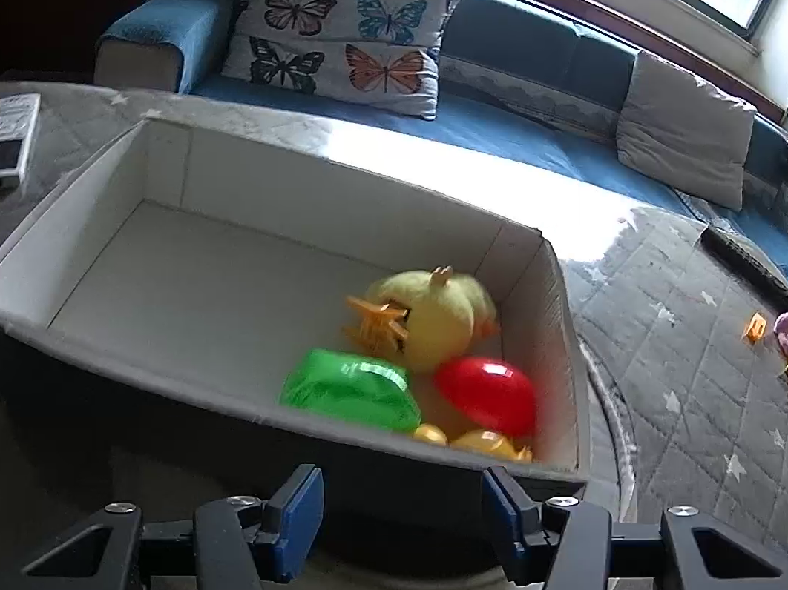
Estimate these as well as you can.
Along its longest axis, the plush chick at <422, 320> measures 0.079 m.
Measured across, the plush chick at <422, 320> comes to 0.054 m.
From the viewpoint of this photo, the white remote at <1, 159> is 0.334 m away.
